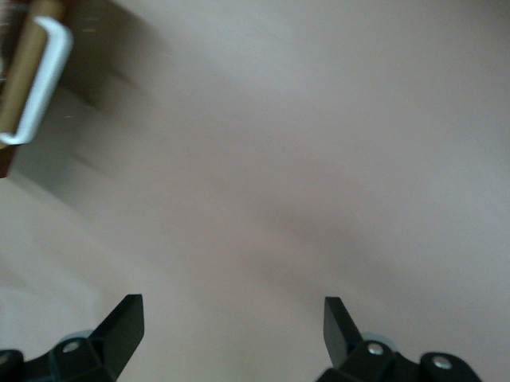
- the white handle at column 59, row 45 ahead of fingertips along the gripper's pointing direction: 21.3cm
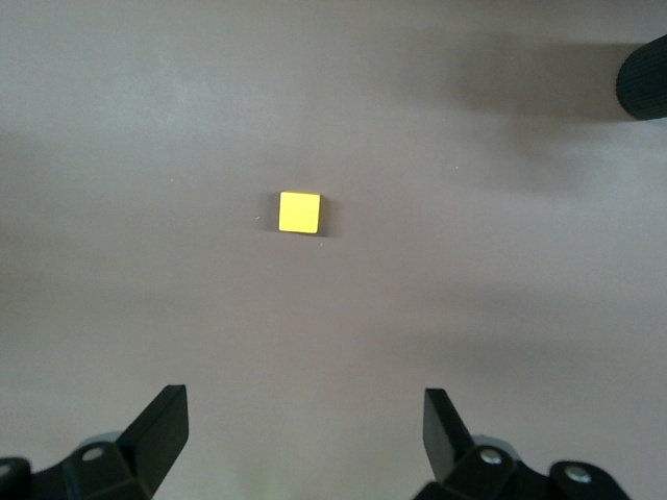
- the block at column 299, row 207 ahead of fingertips along the gripper's pointing direction: 37.1cm
